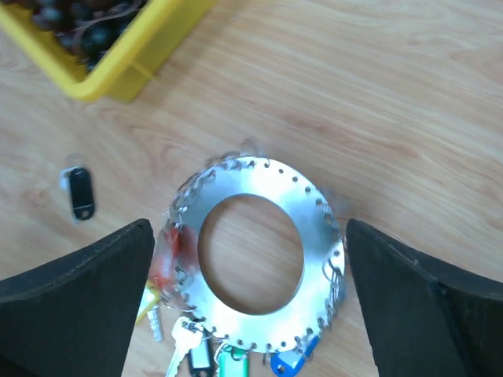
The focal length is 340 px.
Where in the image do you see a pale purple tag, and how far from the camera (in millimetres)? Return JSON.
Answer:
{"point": null, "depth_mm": null}
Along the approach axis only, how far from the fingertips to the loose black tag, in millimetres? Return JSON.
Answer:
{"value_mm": 108}
